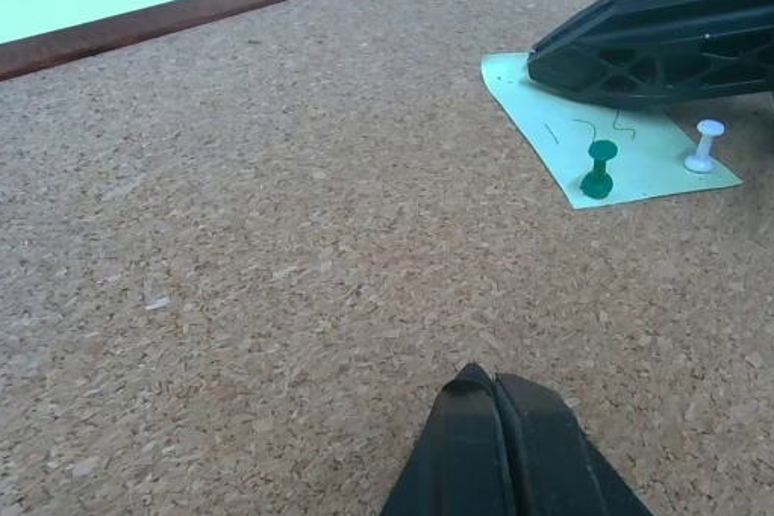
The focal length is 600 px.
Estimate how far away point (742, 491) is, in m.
0.10
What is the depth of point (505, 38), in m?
0.21
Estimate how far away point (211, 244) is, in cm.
12.9
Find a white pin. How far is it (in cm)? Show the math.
Pixel: (705, 147)
Opposite edges: (696, 171), (712, 120)
Span in pixels = sqrt((712 - 696)^2 + (171 - 120)^2) = 53 px
Physical span: about 1.4 cm
Distance = focal length * physical span / span in pixels = 600 * 1.4 / 53 = 15.8 cm
